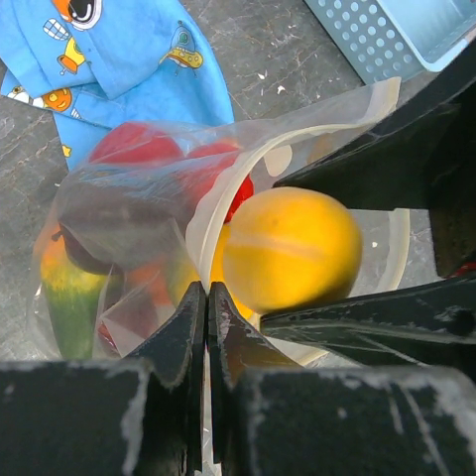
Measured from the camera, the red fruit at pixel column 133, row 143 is 11.1 inches away.
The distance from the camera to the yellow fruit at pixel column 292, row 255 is 6.0 inches.
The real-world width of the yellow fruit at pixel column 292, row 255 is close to 2.3 inches.
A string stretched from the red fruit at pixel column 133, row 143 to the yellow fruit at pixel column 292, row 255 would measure 6.9 inches.
